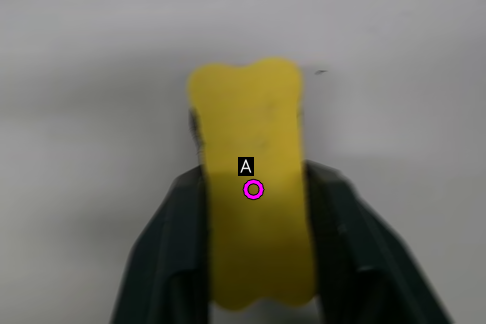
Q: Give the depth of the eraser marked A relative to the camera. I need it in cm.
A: 8
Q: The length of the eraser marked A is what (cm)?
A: 6
